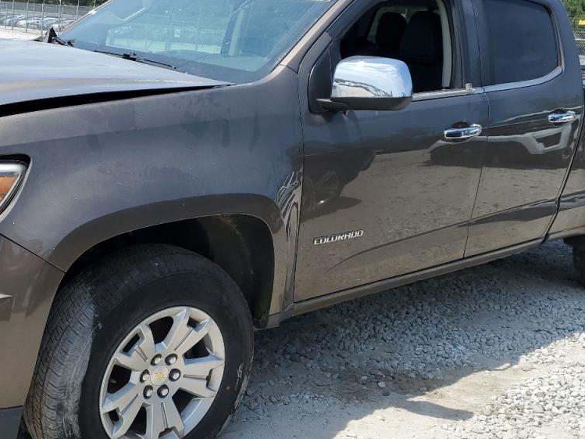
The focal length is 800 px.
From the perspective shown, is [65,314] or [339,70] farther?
[339,70]

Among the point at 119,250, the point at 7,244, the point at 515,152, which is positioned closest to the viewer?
the point at 7,244

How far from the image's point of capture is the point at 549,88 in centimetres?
437

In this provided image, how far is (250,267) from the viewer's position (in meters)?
3.09

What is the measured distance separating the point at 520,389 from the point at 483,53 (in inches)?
64.4

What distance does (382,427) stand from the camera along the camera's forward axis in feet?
11.1

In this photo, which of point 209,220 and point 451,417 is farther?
point 451,417

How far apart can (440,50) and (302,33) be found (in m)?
0.98

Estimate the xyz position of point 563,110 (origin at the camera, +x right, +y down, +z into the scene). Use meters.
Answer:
(1.46, -0.59, 4.45)

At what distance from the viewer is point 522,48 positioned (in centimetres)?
431

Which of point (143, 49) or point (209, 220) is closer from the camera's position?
point (209, 220)

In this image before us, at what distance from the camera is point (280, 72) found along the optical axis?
3.04m

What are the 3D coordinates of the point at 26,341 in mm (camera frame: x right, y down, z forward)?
(-792, 364, 2338)

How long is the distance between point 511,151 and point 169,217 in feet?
7.00

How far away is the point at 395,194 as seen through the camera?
3.48 metres

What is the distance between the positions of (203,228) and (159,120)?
0.50 meters

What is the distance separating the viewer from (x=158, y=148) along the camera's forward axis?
2588mm

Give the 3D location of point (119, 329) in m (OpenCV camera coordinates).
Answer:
(-0.55, 0.35, 2.53)

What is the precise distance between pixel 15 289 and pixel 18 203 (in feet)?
0.82

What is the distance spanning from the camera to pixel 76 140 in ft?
7.87

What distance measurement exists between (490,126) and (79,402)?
7.85 feet

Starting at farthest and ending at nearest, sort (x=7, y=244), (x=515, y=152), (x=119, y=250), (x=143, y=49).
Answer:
(x=515, y=152)
(x=143, y=49)
(x=119, y=250)
(x=7, y=244)

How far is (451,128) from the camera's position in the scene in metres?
3.70
